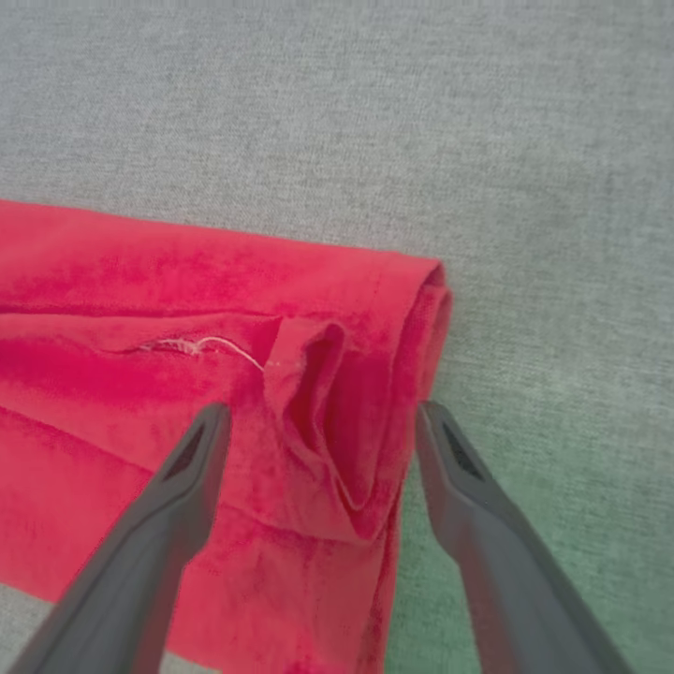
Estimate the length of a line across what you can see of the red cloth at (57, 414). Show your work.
Actual size ≈ 13.1 cm
Endpoints: (33, 593), (85, 211)
Size in the image = sqrt((85 - 33)^2 + (593 - 211)^2) = 386 px
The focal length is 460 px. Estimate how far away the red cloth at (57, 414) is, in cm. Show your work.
Depth = focal length * actual size / size in the image = 460 * 13.1 / 386 = 15.6 cm
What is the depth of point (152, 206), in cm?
18.3
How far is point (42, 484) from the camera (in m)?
0.153
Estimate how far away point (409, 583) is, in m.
0.128
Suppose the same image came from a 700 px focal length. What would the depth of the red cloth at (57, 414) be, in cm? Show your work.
Depth = focal length * actual size / size in the image = 700 * 13.1 / 386 = 23.8 cm
